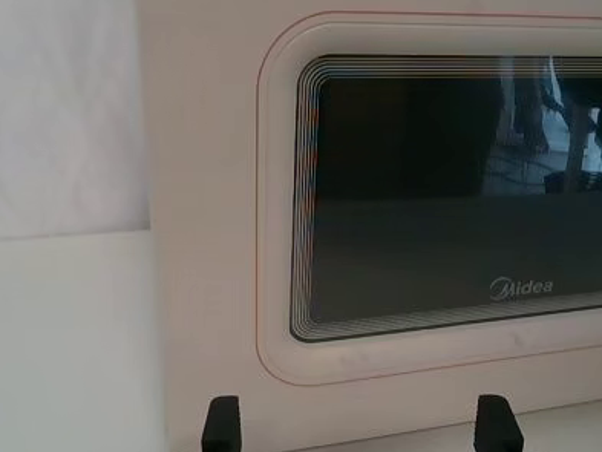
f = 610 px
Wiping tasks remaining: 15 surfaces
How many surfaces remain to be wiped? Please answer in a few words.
15 surfaces
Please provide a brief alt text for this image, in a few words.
Close view of a Midea appliance front
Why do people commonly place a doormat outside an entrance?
A doormat allows people to wipe dirt and moisture from their shoes before entering.
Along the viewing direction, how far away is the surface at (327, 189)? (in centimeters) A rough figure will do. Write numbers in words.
Twenty-four centimetres
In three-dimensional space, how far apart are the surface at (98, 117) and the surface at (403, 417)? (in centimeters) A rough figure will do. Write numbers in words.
Thirty-four centimetres
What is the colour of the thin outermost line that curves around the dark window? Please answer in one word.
Red
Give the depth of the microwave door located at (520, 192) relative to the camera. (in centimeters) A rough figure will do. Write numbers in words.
Twenty-six centimetres
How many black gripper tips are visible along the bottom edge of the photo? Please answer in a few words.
Two gripper tips
